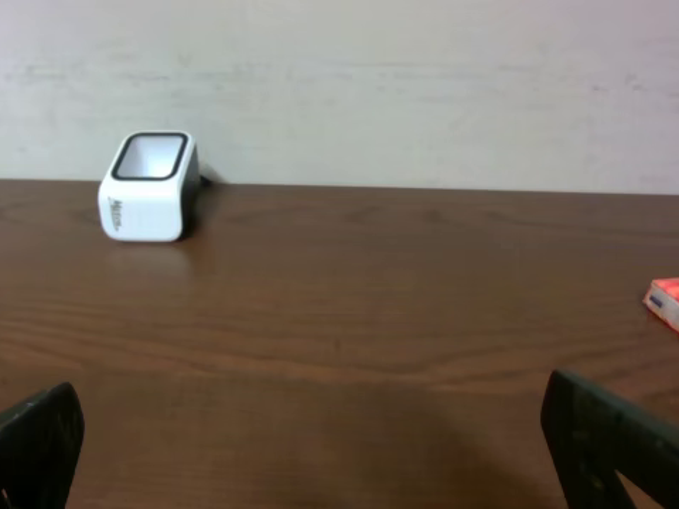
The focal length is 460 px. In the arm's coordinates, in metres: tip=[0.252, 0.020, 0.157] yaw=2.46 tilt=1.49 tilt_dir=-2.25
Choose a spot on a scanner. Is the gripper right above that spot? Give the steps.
Scanner: at (149, 190)
Spot straight below the gripper: below the image
Offset right in the image ≈ -0.156 m
Offset up in the image ≈ 0.363 m
Image right, in the arm's axes = (cos(yaw), sin(yaw)) = (cos(2.46), sin(2.46)) = (-0.777, 0.630)
Image up, in the arm's axes = (-sin(yaw), cos(yaw)) = (-0.630, -0.777)
Move = offset right × image right + offset up × image up = -0.156 × (-0.777, 0.630) + 0.363 × (-0.630, -0.777) = (-0.107, -0.380) m
New position = tip + move = (0.252, 0.020) + (-0.107, -0.380) = (0.145, -0.360) m
Length of the move = √((-0.107)² + (-0.380)²) = 0.395 m
Lined up (within 0.02 m)? 0.395 ≥ 0.02, so no
